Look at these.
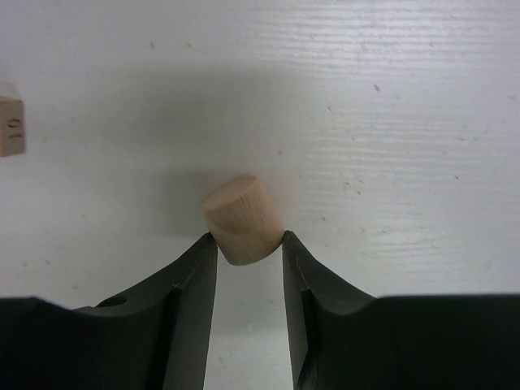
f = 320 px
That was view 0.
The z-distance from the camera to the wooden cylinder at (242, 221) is 13.4 centimeters.
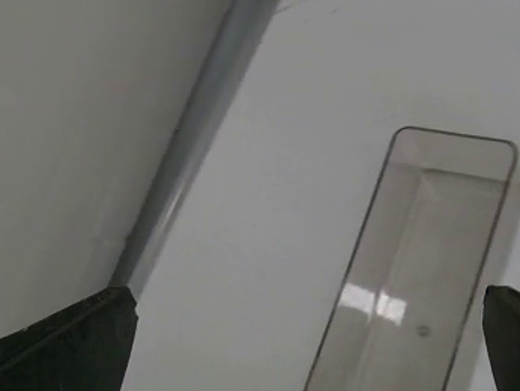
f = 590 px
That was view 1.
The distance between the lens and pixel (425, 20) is 46.0 centimeters.
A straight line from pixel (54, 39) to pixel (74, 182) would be 11.9 centimeters long.
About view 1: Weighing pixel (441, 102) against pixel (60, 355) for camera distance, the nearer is pixel (60, 355).
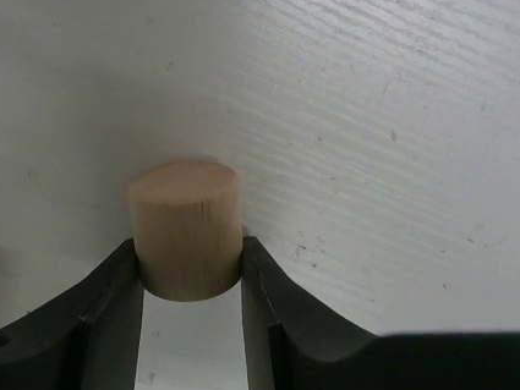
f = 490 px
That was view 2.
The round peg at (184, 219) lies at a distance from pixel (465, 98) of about 8.7 centimeters.
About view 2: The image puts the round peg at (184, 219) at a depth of 11.5 centimeters.
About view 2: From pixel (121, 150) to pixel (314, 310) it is 7.5 centimeters.
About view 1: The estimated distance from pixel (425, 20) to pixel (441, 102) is 7.9 centimeters.
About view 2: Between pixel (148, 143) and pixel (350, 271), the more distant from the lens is pixel (350, 271).
